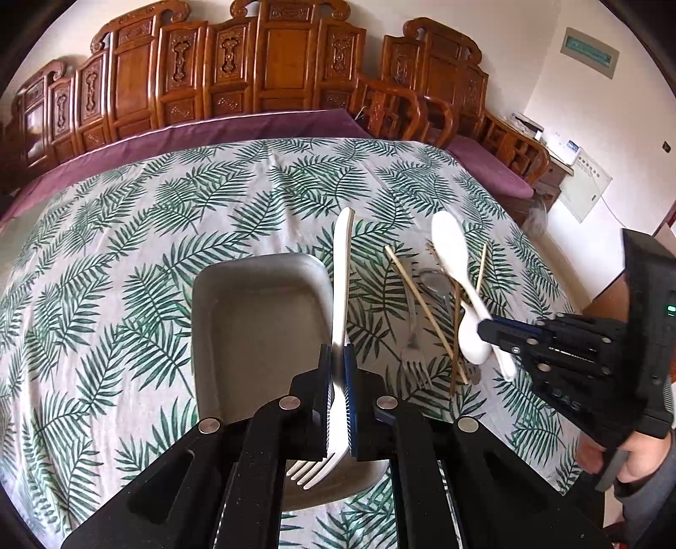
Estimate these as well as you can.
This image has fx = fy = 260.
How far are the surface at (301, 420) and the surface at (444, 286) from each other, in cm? 28.8
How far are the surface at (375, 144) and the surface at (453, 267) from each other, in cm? 47.5
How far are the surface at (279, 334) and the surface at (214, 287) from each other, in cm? 7.7
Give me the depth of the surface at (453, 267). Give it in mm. 194
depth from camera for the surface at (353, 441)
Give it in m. 0.070
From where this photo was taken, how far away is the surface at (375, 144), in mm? 544
